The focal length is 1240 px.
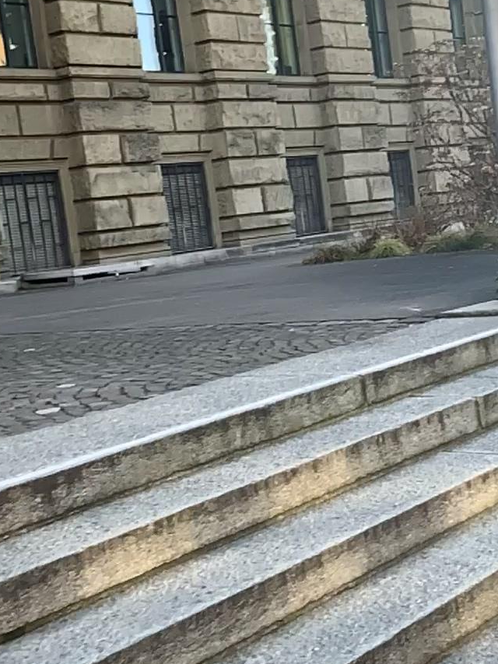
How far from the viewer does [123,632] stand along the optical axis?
314cm

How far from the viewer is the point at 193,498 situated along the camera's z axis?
12.6ft

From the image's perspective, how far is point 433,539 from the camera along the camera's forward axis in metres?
4.00

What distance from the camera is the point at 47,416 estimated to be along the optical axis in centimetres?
479

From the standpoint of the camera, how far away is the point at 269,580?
3.57 meters
